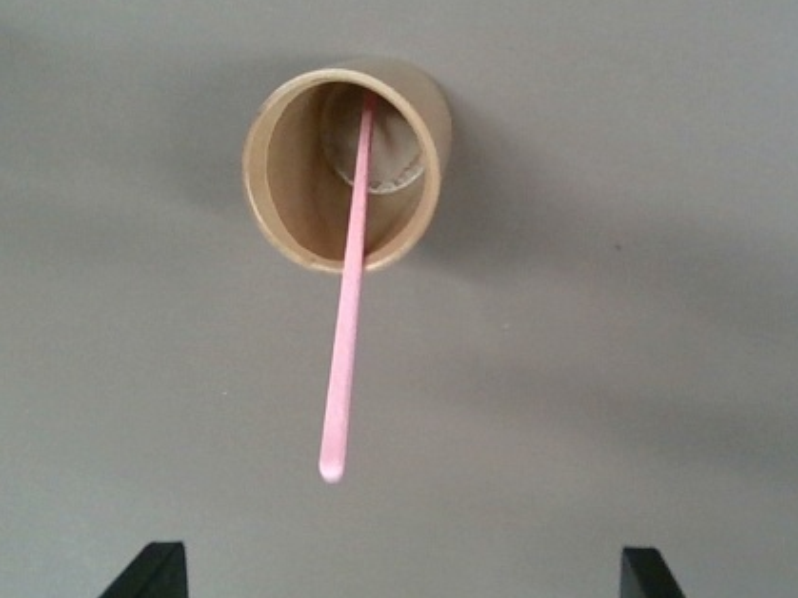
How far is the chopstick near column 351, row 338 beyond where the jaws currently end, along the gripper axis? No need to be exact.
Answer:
The chopstick near column 351, row 338: 12 cm.
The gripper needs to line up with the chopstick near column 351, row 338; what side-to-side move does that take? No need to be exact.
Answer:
Should be 3 cm left.
